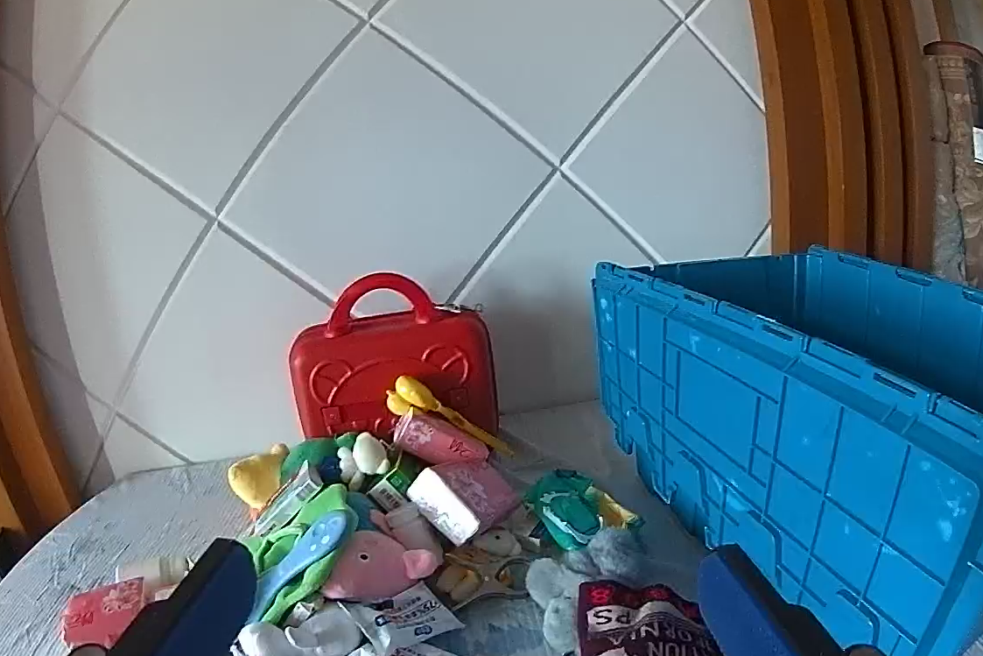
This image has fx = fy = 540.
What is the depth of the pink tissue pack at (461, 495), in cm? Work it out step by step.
Real size ≈ 9.1 cm
Opposite edges: (434, 466), (491, 526)
Size in pixels = √((491 − 434)² + (526 − 466)²) = 83 px
Depth = focal length × real size / size in pixels = 540 × 9.1 / 83 = 59.2 cm
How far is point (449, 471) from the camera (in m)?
0.60
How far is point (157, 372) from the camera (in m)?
0.86
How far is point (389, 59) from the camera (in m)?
0.76
